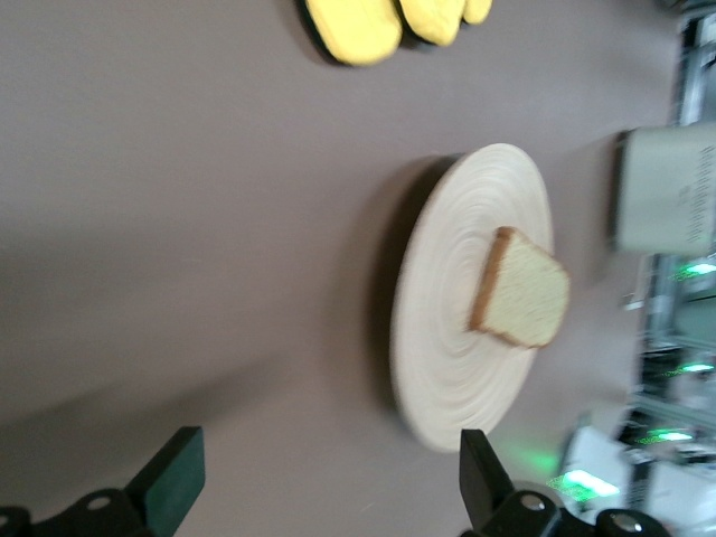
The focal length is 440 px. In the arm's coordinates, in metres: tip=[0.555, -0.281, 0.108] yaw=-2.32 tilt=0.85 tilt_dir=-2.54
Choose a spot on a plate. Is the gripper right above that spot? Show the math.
Plate: at (448, 336)
Where the gripper would land: (187, 353)
Error right in the picture ≈ 0.241 m
Error up in the picture ≈ -0.063 m, ignoring height (the point only appears above the landing spot because of the viewpoint)
Picture right, in the arm's axes = (cos(yaw), sin(yaw)) = (cos(-2.32), sin(-2.32)) = (-0.681, -0.732)
Picture up, in the arm's axes = (-sin(yaw), cos(yaw)) = (0.732, -0.681)
Move = error right × picture right + error up × picture up = 0.241 × (-0.681, -0.732) + (-0.063) × (0.732, -0.681) = (-0.210, -0.134) m
New position = tip + move = (0.555, -0.281) + (-0.210, -0.134) = (0.345, -0.415) m
Distance to move = √((-0.210)² + (-0.134)²) = 0.249 m
Lined up (within 0.02 m)? 0.249 ≥ 0.02, so no
